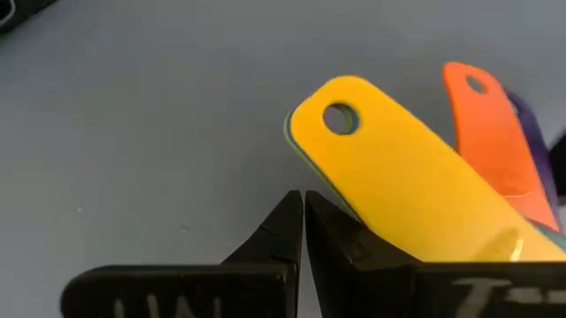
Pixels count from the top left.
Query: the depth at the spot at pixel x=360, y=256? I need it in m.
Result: 0.062
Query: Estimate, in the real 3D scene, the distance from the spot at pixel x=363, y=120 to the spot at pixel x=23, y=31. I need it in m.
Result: 0.112
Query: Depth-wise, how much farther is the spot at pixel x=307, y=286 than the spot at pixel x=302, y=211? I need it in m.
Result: 0.029
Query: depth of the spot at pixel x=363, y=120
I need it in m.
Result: 0.085
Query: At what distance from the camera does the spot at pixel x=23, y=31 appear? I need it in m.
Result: 0.092
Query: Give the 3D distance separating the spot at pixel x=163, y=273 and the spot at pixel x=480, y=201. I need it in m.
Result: 0.081
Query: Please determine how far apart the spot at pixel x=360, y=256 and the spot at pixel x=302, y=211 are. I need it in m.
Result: 0.029
